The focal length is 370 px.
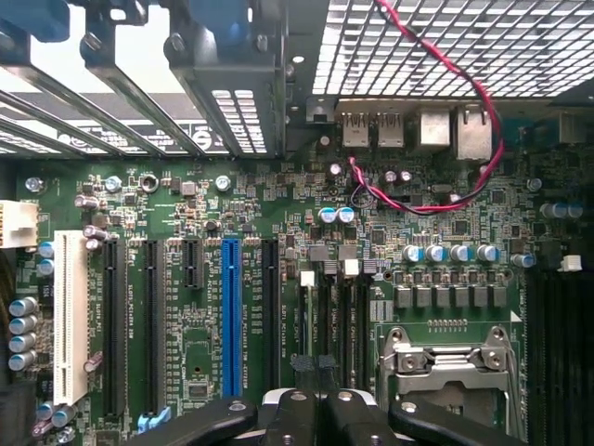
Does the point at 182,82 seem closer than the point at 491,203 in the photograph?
Yes

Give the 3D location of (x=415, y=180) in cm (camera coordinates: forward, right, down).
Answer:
(20.1, 6.6, -2.6)

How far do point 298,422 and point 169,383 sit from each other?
138 mm

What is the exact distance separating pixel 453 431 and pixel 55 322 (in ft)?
0.600

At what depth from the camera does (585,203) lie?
8.06 inches

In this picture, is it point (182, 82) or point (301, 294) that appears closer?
point (182, 82)

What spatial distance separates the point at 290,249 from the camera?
198mm

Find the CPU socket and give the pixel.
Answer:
[455, 367]

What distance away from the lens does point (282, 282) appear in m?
0.198

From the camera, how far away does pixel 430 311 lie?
20.1cm

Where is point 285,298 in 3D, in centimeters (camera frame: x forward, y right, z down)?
(19.9, -0.6, 3.9)

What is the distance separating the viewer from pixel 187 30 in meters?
0.088

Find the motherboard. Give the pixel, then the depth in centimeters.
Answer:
[186,372], 19.6 centimeters

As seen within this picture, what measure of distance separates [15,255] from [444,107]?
232mm

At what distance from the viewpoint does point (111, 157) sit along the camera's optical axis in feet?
0.639

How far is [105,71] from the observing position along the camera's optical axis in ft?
0.302

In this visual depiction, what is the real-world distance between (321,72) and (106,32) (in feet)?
0.250

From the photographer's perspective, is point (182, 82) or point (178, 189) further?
point (178, 189)

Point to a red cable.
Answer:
(500, 149)

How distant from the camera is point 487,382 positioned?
19.3 centimetres
